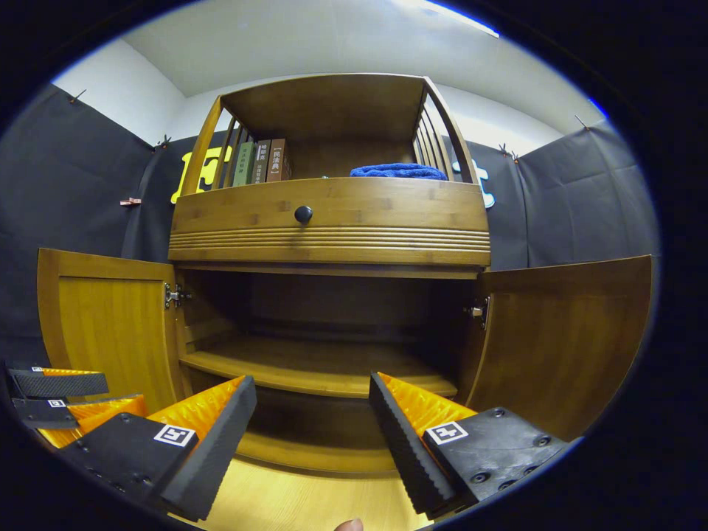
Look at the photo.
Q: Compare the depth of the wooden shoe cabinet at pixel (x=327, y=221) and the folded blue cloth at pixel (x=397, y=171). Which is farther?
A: folded blue cloth
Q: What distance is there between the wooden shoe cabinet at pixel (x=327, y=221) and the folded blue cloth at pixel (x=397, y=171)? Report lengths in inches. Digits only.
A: 8.0
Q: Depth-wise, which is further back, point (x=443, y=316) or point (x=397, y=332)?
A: point (x=397, y=332)
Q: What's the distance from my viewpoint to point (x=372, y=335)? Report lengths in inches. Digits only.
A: 26.5
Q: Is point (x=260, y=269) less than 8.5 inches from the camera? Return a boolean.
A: False
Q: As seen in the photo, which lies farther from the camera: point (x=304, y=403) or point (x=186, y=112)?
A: point (x=186, y=112)
